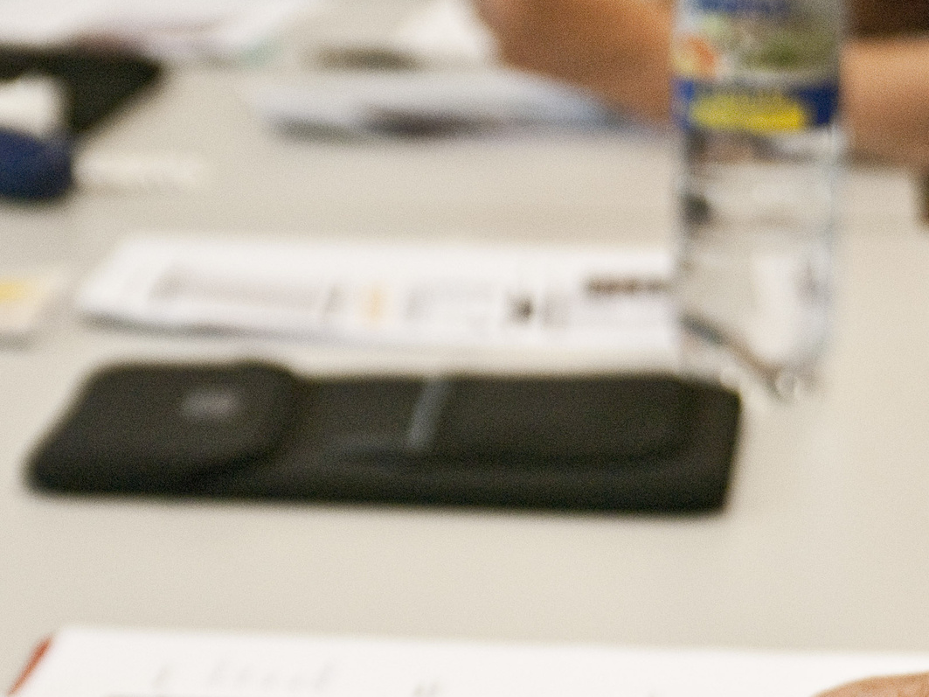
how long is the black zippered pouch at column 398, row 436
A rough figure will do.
27 centimeters.
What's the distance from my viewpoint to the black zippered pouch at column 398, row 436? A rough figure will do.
70 centimeters.
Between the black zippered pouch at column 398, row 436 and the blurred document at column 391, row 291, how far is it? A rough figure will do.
16 centimeters.
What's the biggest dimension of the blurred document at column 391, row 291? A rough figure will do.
28 centimeters.
